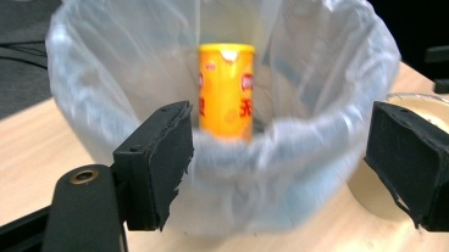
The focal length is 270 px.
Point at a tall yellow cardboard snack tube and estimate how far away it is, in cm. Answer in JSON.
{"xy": [225, 57], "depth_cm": 29.1}
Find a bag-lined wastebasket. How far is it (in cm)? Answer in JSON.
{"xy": [151, 7], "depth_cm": 26.0}
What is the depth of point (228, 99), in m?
0.298
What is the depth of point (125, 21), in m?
0.240
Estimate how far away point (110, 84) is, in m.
0.206
